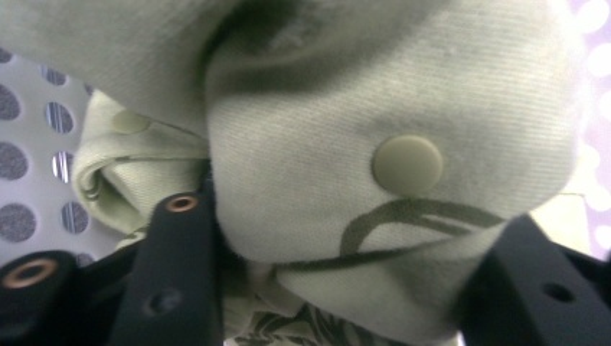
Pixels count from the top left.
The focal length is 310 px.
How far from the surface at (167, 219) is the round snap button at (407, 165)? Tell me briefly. Estimated: 0.057 metres.
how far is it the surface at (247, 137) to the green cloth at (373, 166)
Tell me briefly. Around 0.025 metres.
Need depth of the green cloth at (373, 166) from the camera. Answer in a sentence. It's about 0.057 metres away.
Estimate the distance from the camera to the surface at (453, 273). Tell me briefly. Depth: 0.066 metres.
